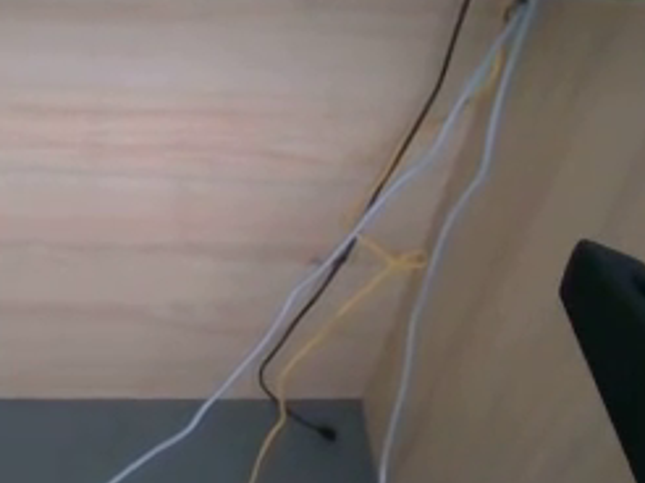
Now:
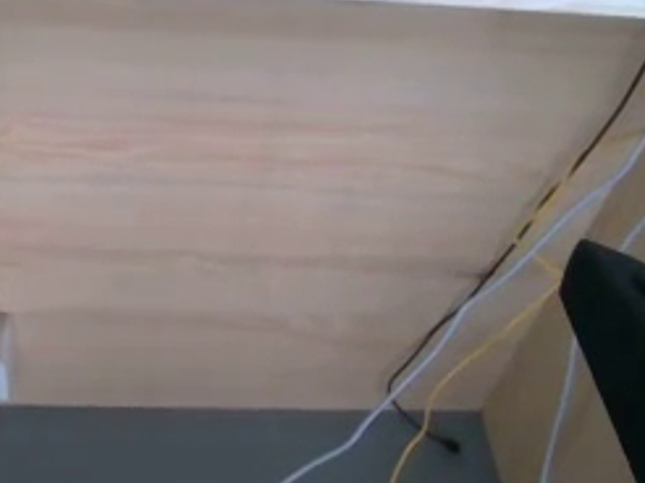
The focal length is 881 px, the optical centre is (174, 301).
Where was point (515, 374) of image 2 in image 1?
[383, 361]
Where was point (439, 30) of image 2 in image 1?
[241, 13]
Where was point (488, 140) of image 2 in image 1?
[314, 124]
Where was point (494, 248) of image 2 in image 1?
[339, 233]
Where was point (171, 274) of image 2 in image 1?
[22, 262]
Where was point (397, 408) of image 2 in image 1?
[268, 396]
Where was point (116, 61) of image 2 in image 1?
out of view
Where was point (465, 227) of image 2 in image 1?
[308, 212]
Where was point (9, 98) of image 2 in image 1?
out of view
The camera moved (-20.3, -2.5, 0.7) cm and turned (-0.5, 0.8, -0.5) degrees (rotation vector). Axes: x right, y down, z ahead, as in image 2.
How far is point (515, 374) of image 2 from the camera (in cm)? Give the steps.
Match in image 1: (383, 361)
Lens distortion: small
Without the rotation = (383, 361) rotated by (0.5, -0.8, 0.5) degrees = (369, 355)
Disparity in x = 369 - 515 = -146 px
Pixels from centre = 369 - 174 = 195 px
Depth = (focal length · move right - pixels from centre · move ahead) / disparity = (881 · (-20.3) - 195 · 0.7) / (-146) = (-17884.3 - 136.5) / (-146) = -18020.8 / (-146) = 123.4 cm
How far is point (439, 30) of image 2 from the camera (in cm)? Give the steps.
Match in image 1: (241, 13)
Lens distortion: small
Without the rotation = (241, 13) rotated by (0.5, -0.8, 0.5) degrees = (231, 5)
Disparity in x = 231 - 439 = -208 px
Pixels from centre = 231 - 174 = 57 px
Depth = (focal length · move right - pixels from centre · move ahead) / disparity = (881 · (-20.3) - 57 · 0.7) / (-208) = (-17884.3 - 39.9) / (-208) = -17924.2 / (-208) = 86.2 cm
